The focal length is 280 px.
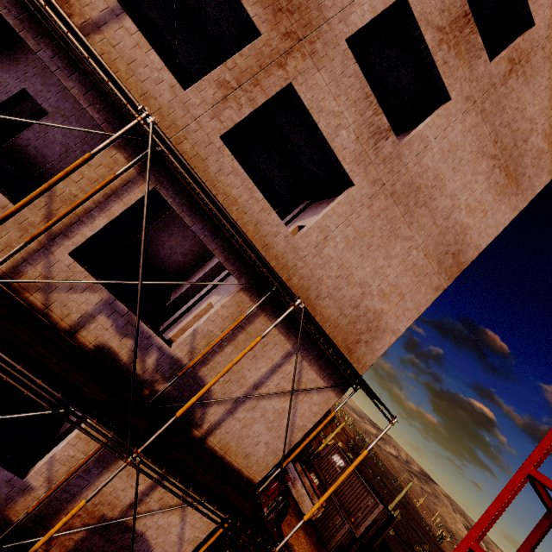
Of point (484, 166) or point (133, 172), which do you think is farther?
point (484, 166)

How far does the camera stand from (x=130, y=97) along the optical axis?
4078 mm

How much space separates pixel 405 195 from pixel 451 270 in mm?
3002

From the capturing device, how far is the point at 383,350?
842 centimetres

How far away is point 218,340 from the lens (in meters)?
6.52

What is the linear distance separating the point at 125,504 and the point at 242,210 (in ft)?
24.9

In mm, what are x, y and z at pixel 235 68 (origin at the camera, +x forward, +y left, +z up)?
(6059, 899, 4553)

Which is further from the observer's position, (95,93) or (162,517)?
(162,517)

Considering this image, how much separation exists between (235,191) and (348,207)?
3.04 metres

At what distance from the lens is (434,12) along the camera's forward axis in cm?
737

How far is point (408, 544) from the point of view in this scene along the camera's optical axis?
63.8m

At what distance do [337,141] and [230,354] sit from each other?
6043 mm

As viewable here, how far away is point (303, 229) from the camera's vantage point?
725 centimetres

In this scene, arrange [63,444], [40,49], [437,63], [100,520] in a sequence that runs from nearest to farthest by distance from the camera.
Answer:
[40,49] → [63,444] → [100,520] → [437,63]

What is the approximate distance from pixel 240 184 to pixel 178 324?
569 centimetres

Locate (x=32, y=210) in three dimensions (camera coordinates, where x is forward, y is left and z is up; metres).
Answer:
(5.30, 4.68, 1.25)

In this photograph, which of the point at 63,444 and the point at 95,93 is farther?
the point at 63,444

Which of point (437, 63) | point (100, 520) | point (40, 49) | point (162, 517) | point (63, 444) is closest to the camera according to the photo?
point (40, 49)

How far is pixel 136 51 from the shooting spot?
215 inches

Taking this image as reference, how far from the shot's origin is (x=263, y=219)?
265 inches

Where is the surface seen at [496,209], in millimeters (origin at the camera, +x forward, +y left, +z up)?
(9062, -7236, 2195)

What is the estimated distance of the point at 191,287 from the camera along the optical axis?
1403cm

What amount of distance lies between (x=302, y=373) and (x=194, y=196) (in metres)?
5.38
